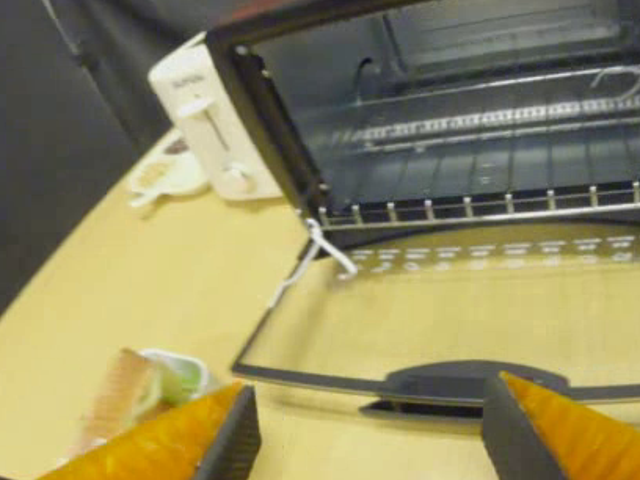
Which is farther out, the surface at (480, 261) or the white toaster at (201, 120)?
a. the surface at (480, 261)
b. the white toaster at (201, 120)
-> b
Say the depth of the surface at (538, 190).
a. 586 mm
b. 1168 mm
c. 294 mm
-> c
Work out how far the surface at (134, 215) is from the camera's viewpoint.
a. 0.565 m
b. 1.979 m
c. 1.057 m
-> a
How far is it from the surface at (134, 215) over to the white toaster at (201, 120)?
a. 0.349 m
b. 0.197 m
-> b
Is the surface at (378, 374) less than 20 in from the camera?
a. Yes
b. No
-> a
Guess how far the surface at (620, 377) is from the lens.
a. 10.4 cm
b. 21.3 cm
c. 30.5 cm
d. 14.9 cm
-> b
